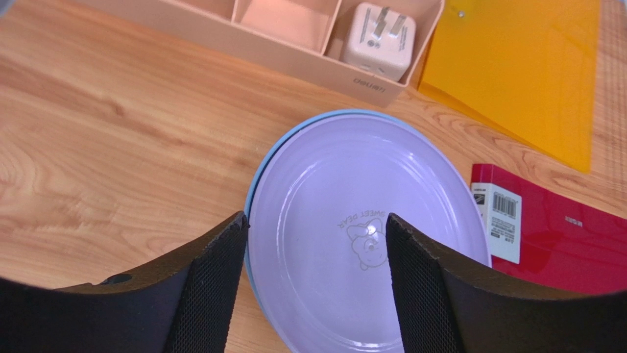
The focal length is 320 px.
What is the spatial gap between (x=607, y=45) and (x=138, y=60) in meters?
0.602

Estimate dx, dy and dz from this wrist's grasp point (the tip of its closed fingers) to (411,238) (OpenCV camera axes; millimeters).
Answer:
(33, 1, -41)

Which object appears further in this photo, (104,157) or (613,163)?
(613,163)

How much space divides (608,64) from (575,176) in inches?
7.83

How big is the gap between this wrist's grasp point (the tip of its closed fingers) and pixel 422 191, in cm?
13.4

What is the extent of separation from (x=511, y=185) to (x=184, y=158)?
1.048 ft

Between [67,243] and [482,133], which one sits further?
[482,133]

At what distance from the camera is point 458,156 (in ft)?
1.099

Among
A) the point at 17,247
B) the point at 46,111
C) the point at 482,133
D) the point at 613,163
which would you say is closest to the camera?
the point at 17,247

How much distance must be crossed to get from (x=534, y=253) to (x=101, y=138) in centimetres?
41.1

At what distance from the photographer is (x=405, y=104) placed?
0.336m

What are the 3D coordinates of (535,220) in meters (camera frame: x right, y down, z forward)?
(0.226, 0.042, 0.328)

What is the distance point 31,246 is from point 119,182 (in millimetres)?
70

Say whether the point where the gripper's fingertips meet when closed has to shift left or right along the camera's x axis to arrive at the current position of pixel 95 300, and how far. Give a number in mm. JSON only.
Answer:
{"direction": "left", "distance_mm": 32}

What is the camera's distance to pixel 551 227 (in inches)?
13.13

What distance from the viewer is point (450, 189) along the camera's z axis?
252 millimetres

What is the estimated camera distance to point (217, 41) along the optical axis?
28.5 centimetres

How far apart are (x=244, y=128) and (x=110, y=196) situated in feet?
0.390

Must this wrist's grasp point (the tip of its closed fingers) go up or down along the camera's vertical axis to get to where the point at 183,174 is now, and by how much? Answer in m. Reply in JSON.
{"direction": "up", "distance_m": 0.023}

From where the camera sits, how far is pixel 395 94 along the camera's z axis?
301 millimetres

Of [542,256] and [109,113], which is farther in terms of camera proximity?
[542,256]

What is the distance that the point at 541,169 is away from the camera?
1.177ft

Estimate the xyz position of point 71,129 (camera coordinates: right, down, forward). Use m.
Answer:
(-0.196, -0.040, 0.250)

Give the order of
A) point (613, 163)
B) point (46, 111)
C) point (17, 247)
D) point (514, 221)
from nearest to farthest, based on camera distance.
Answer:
point (17, 247)
point (46, 111)
point (514, 221)
point (613, 163)

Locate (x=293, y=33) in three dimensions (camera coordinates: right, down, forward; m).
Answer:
(-0.023, -0.135, 0.293)

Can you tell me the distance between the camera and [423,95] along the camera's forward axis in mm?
345

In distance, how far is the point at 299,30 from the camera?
296 millimetres
